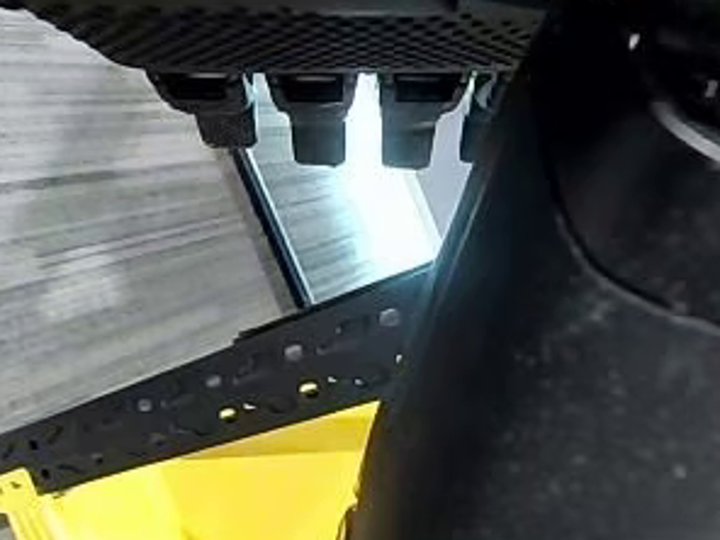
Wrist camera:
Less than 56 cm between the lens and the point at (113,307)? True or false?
False
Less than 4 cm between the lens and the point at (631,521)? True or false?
False
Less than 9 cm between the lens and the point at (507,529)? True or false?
True
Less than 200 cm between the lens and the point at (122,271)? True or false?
True
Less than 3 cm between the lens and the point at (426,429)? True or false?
False
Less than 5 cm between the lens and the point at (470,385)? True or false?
False
